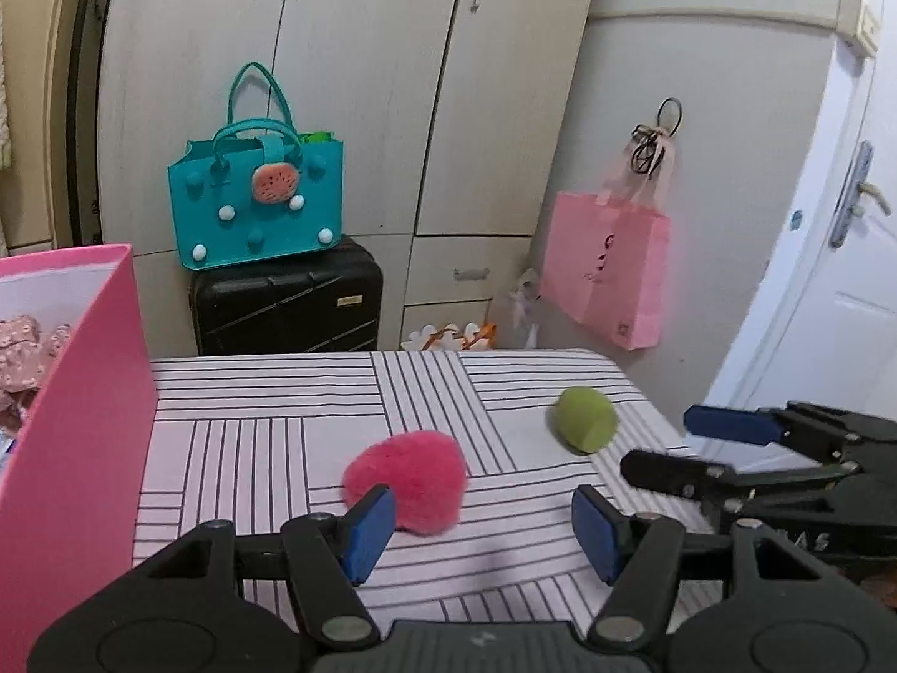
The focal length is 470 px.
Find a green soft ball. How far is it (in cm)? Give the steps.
Pixel: (586, 419)
Opposite edges: (558, 396), (609, 443)
Size in the image = sqrt((609 - 558)^2 + (443 - 396)^2) = 69 px
Physical size ≈ 4.7 cm
Distance = focal length * physical size / size in the image = 470 * 4.7 / 69 = 32.0 cm
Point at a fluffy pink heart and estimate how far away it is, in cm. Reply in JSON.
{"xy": [408, 481], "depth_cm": 21.6}
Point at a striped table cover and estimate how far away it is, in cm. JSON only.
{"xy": [258, 400], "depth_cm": 28.3}
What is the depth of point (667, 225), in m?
0.756
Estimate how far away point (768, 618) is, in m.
0.054
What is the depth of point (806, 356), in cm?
82.3
